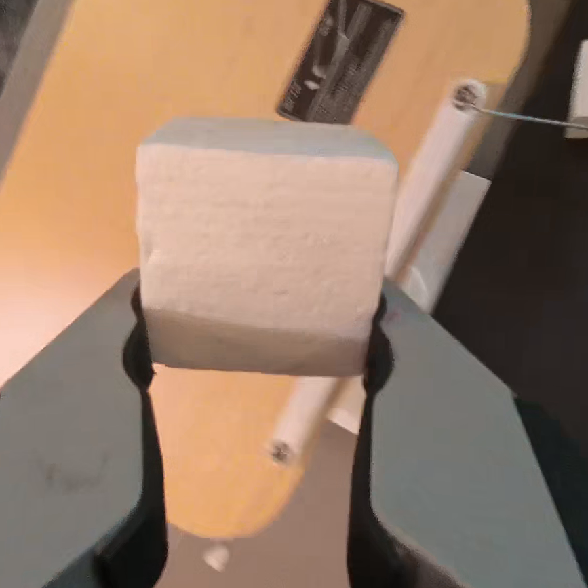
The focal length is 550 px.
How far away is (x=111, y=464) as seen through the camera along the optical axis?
76 millimetres

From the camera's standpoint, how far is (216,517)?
29.7 centimetres

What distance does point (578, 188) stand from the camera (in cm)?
42.0

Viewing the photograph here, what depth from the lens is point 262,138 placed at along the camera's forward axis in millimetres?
116

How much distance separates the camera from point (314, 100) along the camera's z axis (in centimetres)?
29.4

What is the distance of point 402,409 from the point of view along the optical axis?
90 mm

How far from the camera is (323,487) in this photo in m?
0.461

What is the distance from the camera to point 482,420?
0.088 m

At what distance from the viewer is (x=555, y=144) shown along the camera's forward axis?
42.6cm
